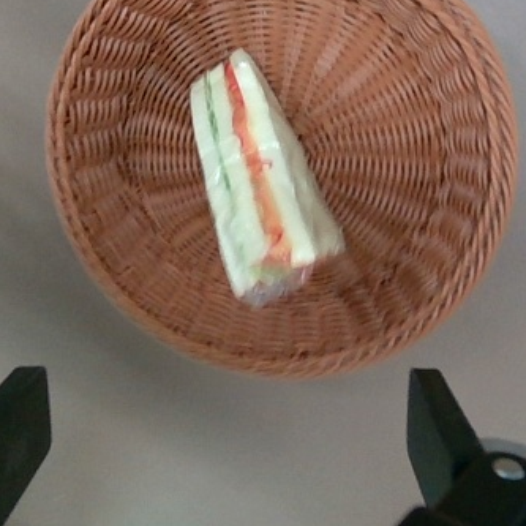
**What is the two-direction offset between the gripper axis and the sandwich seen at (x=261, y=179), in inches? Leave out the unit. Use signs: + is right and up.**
(+0.1, +0.9)

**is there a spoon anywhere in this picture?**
no, there's no spoon in view.

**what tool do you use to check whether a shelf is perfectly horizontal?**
a spirit level

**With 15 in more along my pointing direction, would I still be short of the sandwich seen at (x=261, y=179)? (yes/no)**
no

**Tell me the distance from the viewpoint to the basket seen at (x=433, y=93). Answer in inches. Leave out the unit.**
15.4

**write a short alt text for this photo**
a plastic-wrapped sandwich lies in a round woven basket on a pale surface.

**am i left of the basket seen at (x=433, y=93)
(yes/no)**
yes

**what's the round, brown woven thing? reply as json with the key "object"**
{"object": "wicker basket"}

